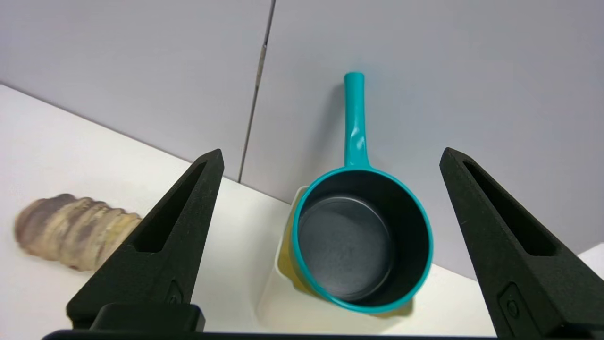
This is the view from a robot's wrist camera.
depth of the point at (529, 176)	30.3 centimeters
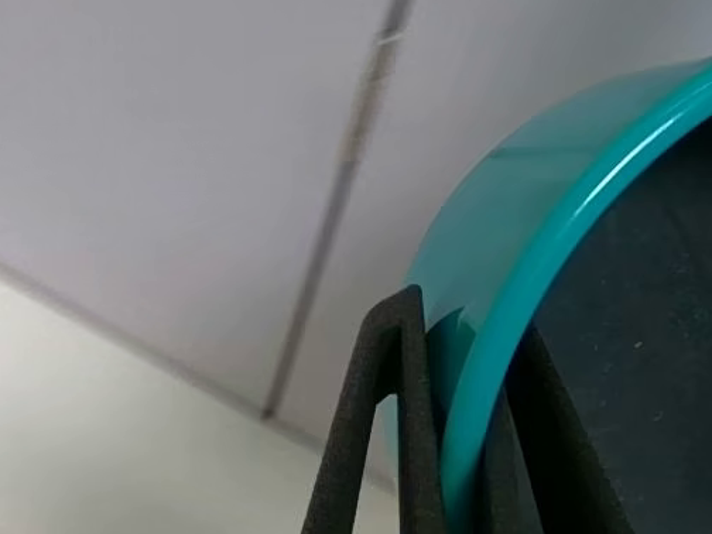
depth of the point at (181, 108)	30.2 centimeters
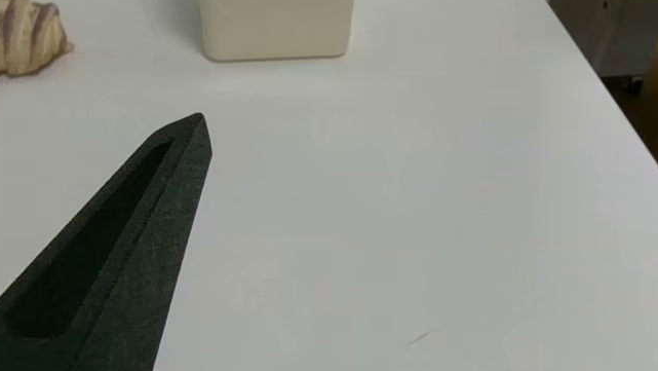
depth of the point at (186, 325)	35.2 centimeters
